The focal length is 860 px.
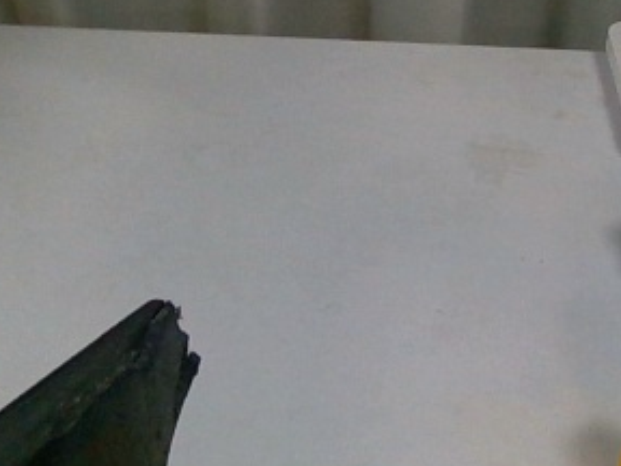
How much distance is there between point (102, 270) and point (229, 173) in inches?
3.55

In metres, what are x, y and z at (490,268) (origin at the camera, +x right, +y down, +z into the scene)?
(0.082, 0.016, 0.388)

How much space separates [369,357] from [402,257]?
2.55 inches

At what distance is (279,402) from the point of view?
13.14 inches

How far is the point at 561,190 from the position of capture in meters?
0.435

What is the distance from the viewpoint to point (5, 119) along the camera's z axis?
51.7 centimetres

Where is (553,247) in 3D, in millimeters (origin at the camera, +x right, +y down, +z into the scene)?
(115, 7, 397)

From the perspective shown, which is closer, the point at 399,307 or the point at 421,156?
the point at 399,307

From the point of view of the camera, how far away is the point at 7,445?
79mm

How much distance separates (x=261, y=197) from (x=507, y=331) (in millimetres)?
149

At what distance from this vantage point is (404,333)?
0.359 metres

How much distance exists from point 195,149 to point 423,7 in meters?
0.232

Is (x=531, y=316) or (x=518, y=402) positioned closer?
(x=518, y=402)

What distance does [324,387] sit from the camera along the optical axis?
0.338 meters

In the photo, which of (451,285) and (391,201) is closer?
(451,285)

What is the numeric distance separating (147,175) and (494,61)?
0.802 ft

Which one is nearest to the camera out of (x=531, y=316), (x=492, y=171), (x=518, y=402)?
(x=518, y=402)

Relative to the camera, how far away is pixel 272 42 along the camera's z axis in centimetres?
59.8

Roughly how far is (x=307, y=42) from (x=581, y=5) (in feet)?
0.684

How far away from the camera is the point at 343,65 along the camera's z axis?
56.3cm

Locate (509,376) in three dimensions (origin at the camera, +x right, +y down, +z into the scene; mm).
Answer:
(78, 56, 334)

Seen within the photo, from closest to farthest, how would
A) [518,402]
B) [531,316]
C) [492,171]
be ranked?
[518,402] < [531,316] < [492,171]

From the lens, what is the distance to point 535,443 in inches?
12.11
